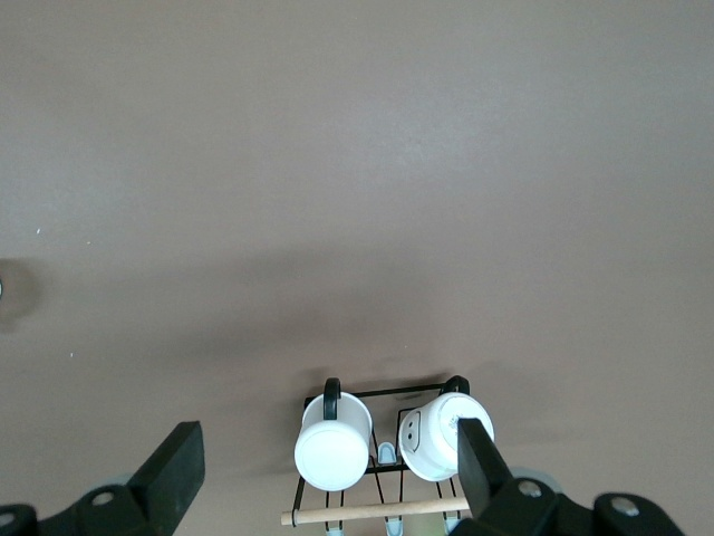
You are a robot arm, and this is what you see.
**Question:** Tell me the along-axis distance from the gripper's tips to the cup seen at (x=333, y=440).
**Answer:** 12.1 inches.

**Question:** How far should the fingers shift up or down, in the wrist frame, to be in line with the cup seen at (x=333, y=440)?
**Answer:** Offset is 6.7 inches down.

